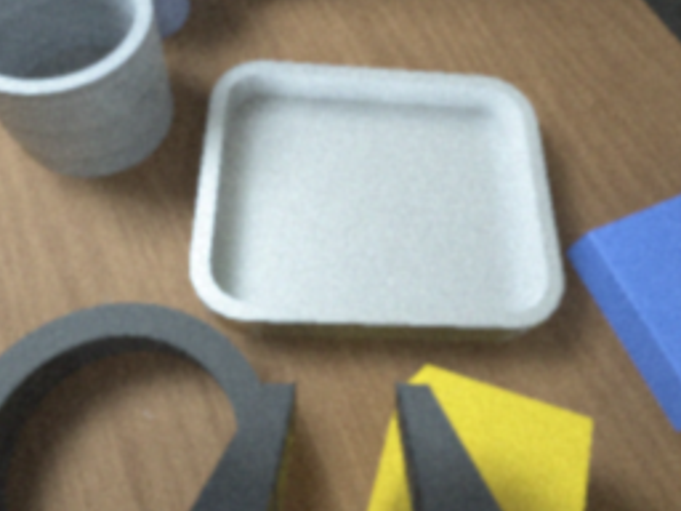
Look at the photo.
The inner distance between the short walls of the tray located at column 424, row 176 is 5 inches.
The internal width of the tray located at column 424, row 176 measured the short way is 4 inches.
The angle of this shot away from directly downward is 23 degrees.
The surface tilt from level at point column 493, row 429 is 0 degrees.
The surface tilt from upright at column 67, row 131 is 2 degrees.
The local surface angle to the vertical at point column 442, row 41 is 90 degrees.
